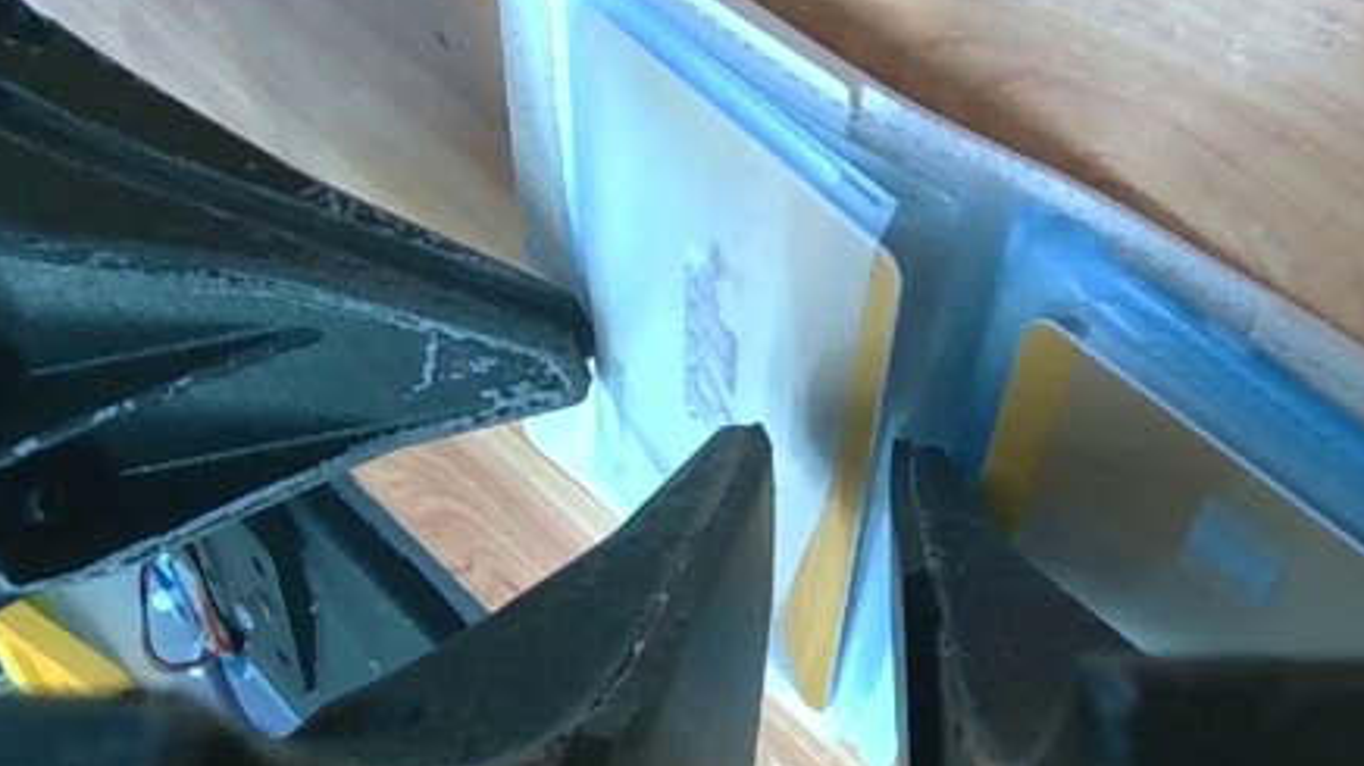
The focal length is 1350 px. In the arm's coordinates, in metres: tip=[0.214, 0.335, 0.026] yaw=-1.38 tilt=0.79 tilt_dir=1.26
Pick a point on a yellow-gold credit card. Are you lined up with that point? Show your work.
Yellow-gold credit card: pixel (1140, 511)
Spot straight below the gripper: (837, 454)
Gap right in the image ≈ 0.038 m
Gap up in the image ≈ 0.011 m, ignoring height (the point only appears below the landing spot because of the viewpoint)
Image right, in the arm's axes = (cos(yaw), sin(yaw)) = (cos(-1.38), sin(-1.38)) = (0.190, -0.982)
Image up, in the arm's axes = (-sin(yaw), cos(yaw)) = (0.982, 0.190)
Move = gap right × image right + gap up × image up = 0.038 × (0.190, -0.982) + 0.011 × (0.982, 0.190) = (0.018, -0.035) m
New position = tip + move = (0.214, 0.335) + (0.018, -0.035) = (0.232, 0.300) m
Distance to move = √(0.018² + (-0.035)²) = 0.039 m
Lined up (within 0.02 m)? 0.039 ≥ 0.02, so no
